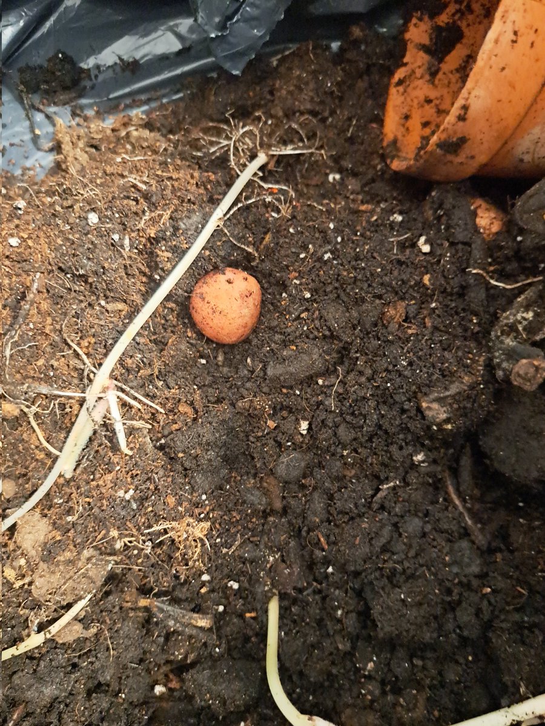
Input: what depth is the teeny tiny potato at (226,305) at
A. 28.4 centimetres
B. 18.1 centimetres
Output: B
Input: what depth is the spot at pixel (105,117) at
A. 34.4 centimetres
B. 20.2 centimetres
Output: B
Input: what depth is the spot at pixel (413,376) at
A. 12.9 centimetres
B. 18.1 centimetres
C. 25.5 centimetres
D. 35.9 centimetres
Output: B
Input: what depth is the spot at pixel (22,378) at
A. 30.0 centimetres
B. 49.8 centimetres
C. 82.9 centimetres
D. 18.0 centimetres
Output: D
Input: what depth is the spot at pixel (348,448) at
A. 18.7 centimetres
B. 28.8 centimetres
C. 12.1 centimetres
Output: A
